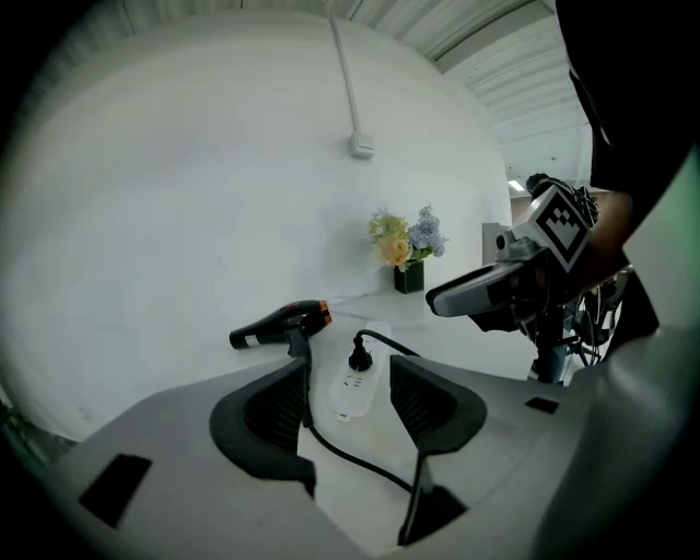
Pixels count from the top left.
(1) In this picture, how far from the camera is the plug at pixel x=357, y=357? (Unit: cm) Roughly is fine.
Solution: ~23 cm
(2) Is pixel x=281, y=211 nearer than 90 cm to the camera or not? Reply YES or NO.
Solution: YES
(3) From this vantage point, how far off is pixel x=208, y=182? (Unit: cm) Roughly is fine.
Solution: ~38 cm
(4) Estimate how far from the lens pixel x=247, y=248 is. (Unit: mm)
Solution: ~464 mm
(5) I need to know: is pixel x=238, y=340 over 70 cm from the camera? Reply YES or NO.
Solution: NO
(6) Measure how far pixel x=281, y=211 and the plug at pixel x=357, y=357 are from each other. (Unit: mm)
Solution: ~488 mm
